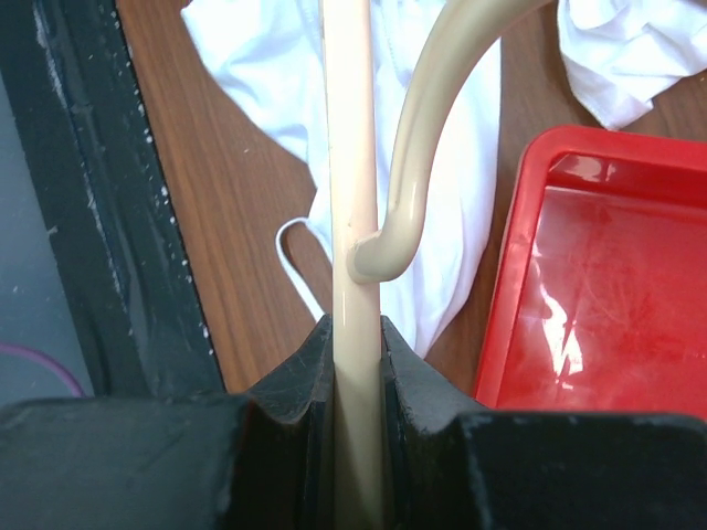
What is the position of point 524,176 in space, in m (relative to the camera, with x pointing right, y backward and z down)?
(0.081, -0.215, -0.048)

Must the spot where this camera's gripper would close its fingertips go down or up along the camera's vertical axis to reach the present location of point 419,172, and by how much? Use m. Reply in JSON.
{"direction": "up", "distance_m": 0.036}

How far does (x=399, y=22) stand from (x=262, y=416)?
29.7cm

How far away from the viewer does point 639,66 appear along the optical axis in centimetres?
25.9

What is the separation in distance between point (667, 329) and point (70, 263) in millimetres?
443

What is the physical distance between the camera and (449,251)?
0.287 meters

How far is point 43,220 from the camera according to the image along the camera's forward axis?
35.1 centimetres

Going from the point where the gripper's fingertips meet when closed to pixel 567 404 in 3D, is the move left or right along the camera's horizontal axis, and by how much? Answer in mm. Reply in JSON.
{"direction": "right", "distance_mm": 17}

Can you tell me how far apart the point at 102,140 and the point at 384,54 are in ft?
0.760

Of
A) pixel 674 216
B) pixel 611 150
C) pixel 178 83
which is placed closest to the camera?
pixel 611 150

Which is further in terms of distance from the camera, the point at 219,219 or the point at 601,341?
the point at 219,219

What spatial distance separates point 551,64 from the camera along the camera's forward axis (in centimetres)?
28.1

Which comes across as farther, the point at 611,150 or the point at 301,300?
the point at 301,300

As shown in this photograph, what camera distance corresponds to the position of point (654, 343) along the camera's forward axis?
0.279m

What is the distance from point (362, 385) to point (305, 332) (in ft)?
0.751

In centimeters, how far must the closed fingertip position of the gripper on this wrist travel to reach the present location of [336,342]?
4.6

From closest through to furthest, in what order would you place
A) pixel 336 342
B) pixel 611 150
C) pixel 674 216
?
pixel 336 342, pixel 611 150, pixel 674 216

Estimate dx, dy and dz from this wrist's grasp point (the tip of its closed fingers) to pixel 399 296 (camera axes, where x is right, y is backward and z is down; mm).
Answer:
(25, -133, -2)

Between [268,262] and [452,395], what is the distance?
263mm

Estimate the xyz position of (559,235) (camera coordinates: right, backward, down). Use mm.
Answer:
(129, -283, -24)

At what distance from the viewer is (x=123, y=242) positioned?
1.124 ft

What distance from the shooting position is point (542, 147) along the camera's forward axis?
21.3 centimetres

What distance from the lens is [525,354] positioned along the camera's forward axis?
11.55 inches

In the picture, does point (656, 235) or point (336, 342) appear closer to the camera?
point (336, 342)

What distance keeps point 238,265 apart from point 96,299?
0.125 m

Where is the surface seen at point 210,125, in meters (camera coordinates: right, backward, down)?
(-0.115, -0.327, -0.111)

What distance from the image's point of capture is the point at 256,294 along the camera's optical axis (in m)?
0.330
